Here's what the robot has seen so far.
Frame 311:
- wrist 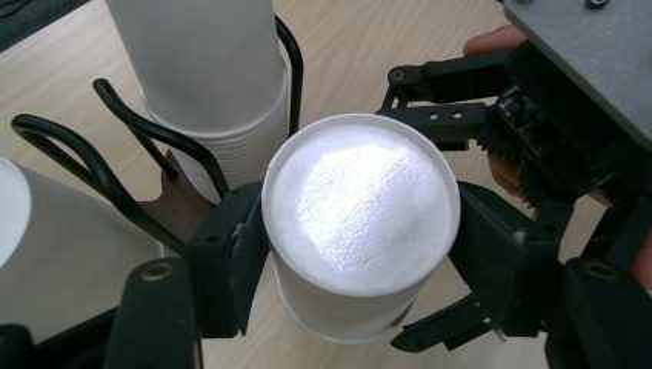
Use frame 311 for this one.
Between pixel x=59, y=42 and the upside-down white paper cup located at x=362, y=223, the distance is 15 inches.
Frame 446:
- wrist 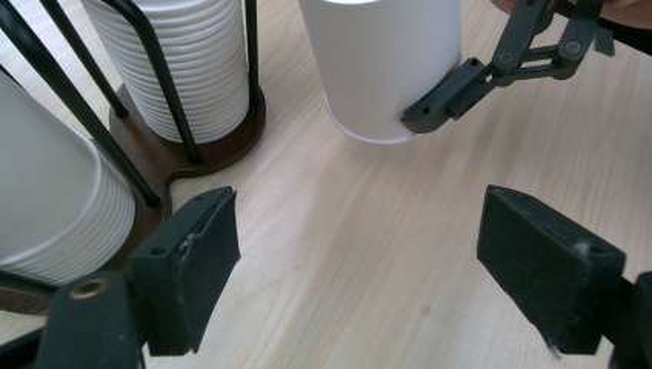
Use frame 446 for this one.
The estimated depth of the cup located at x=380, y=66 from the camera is 5 inches.
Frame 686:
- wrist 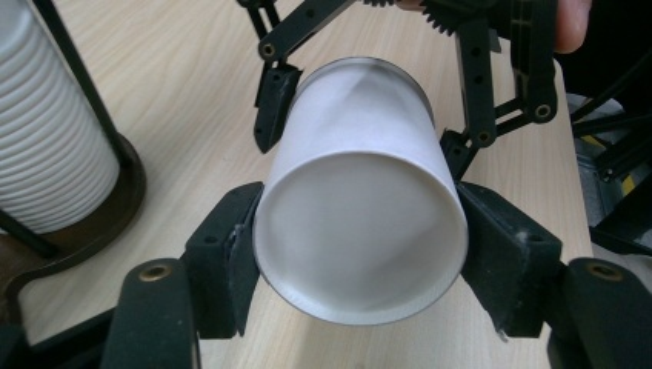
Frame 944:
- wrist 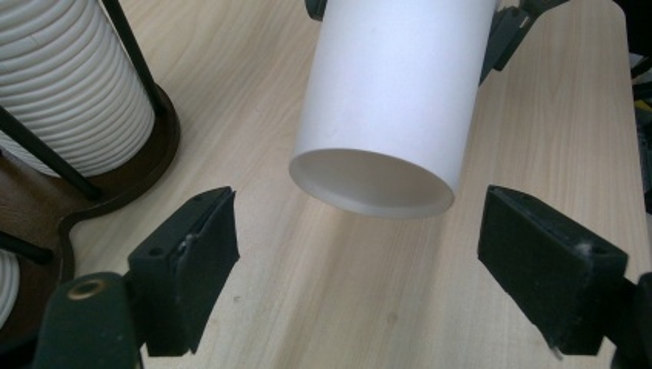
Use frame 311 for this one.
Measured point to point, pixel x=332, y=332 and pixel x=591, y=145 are 4 inches apart.
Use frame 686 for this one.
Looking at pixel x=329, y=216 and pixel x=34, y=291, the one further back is pixel x=34, y=291.
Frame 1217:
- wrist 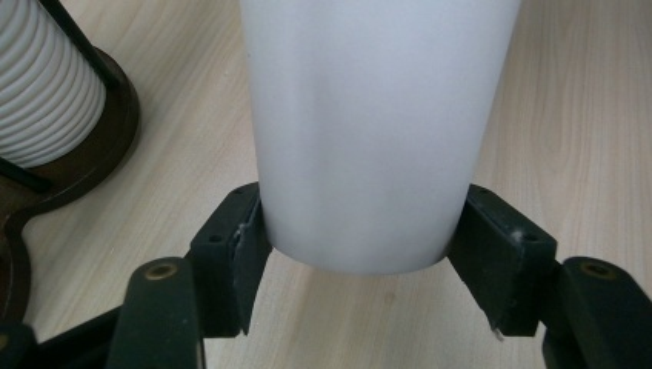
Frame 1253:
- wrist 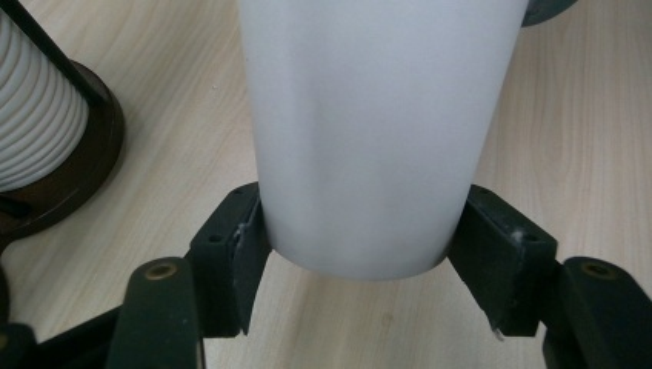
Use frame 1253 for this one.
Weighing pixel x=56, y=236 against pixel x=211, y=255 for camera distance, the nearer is pixel x=211, y=255.
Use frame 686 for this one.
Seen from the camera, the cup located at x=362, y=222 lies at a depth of 3 inches.
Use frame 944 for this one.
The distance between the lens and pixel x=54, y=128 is 6 inches.
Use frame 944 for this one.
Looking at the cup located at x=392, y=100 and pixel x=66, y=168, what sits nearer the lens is the cup located at x=392, y=100.
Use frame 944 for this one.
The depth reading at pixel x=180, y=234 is 3 inches.
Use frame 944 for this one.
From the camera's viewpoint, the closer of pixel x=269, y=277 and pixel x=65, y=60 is pixel x=65, y=60.
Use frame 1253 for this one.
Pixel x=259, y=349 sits 6 inches from the camera.
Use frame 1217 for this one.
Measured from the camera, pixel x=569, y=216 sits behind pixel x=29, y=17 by 2 inches.
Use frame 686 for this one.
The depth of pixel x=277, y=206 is 3 inches.
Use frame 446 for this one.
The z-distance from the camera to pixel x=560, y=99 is 13 inches.
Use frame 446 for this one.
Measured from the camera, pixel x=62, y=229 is 6 inches away.
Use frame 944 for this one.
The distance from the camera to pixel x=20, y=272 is 6 inches.
